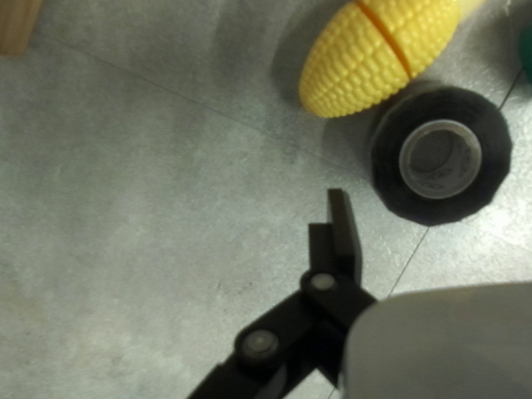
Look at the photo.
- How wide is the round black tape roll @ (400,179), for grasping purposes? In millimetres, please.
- about 53 mm
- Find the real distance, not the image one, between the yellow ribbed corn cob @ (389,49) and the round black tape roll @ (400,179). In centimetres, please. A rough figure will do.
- about 5 cm
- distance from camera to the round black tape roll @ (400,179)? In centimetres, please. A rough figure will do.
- about 16 cm
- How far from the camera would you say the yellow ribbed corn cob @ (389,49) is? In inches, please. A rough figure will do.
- about 6 in
